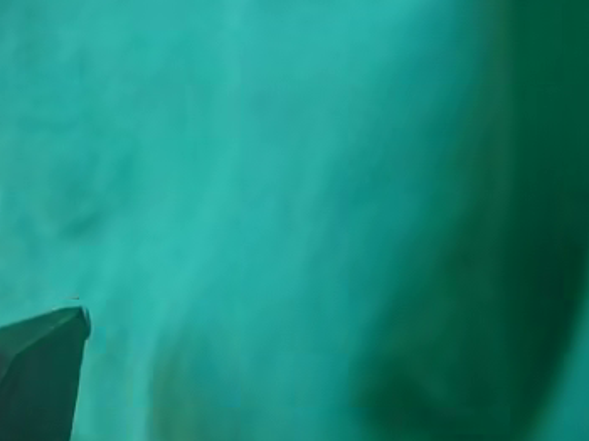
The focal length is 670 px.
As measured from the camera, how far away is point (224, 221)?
9.5 centimetres

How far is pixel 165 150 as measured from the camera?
109 millimetres

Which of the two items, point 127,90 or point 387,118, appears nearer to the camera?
point 387,118

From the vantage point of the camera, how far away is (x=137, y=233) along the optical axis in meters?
0.11

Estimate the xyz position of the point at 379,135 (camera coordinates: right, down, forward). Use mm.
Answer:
(9, -9, 73)

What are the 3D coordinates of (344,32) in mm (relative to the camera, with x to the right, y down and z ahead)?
(5, -20, 75)

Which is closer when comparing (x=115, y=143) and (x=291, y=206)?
(x=291, y=206)

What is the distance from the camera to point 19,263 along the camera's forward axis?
133mm

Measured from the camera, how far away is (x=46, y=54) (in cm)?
12.0

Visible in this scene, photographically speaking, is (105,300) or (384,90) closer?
(384,90)

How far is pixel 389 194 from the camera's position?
0.242 feet

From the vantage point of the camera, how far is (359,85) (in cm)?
7.4

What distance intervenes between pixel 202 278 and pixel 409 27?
47 millimetres

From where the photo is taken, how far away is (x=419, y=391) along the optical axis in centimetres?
7.7

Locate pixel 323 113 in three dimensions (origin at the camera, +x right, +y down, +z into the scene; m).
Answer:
(0.003, -0.012, 0.077)

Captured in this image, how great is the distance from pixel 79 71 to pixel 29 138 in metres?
0.02

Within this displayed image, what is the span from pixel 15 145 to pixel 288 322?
7.3cm

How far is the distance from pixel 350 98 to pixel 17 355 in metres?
0.05

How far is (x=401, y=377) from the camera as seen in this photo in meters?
0.08

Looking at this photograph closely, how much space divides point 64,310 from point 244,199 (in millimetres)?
30
